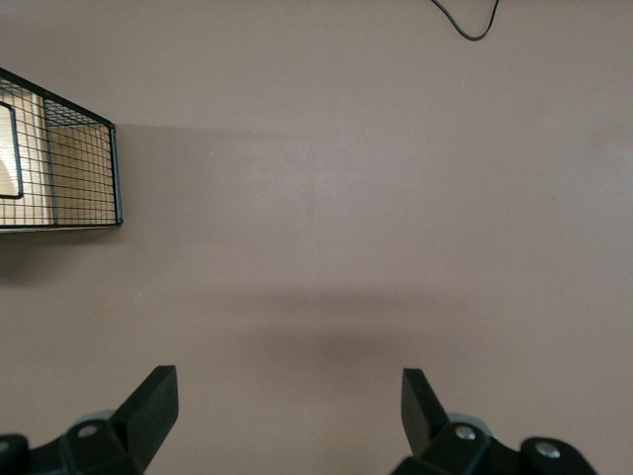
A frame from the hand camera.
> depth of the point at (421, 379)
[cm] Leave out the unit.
13.6
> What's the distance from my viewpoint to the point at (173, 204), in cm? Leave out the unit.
58.8
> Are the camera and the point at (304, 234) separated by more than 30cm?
yes
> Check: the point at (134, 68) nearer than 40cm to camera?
no
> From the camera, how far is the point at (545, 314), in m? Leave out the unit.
0.596
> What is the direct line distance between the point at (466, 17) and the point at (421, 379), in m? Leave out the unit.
0.608
